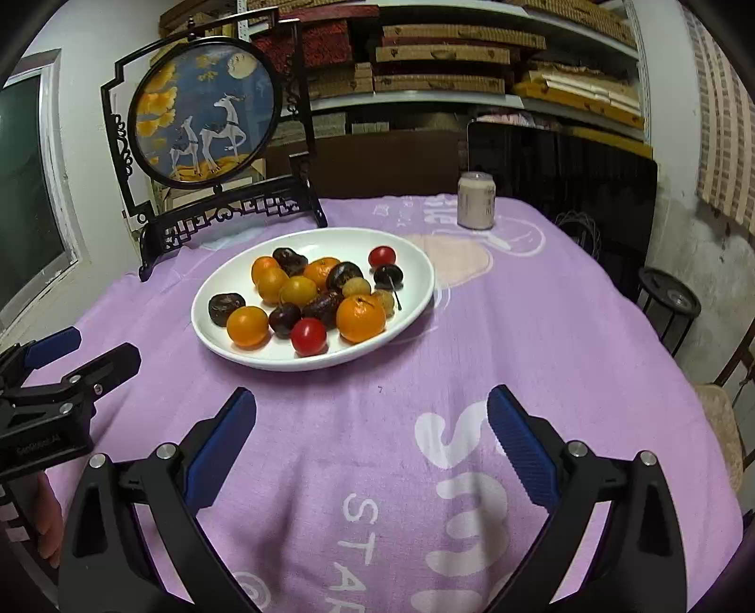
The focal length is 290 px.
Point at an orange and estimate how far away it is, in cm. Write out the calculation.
Pixel: (360, 316)
Edges: (336, 324), (384, 312)
Span in pixels = √((384 - 336)² + (324 - 312)²) = 49 px
Real span ≈ 4.0 cm
Depth = focal length · real span / span in pixels = 290 · 4.0 / 49 = 23.7 cm
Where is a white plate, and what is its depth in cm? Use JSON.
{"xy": [344, 243], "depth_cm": 38.4}
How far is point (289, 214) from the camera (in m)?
0.555
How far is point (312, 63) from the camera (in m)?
0.799
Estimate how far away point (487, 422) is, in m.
0.167
